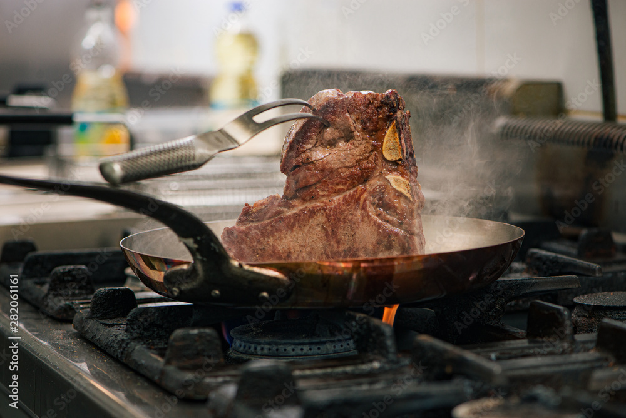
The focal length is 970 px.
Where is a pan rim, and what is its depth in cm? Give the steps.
Pixel: (341, 261)
Edge pixels: (125, 248), (523, 236)
Apparent size = √((523 − 125)² + (248 − 236)²) = 398 px
Physical size ≈ 26.3 cm
Distance = focal length × physical size / apparent size = 970 × 26.3 / 398 = 64.1 cm
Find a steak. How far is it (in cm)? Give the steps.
Pixel: (340, 186)
Edge pixels: (248, 261), (407, 121)
Apparent size = √((407 − 248)² + (261 − 121)²) = 212 px
Physical size ≈ 16.6 cm
Distance = focal length × physical size / apparent size = 970 × 16.6 / 212 = 76.0 cm
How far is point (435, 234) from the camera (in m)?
0.86
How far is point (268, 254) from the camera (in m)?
0.74
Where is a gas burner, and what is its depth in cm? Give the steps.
Pixel: (290, 340)
Edge pixels: (233, 341), (352, 338)
Apparent size = √((352 − 233)² + (341 − 338)²) = 119 px
Physical size ≈ 8.6 cm
Distance = focal length × physical size / apparent size = 970 × 8.6 / 119 = 70.1 cm
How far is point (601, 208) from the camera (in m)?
1.06
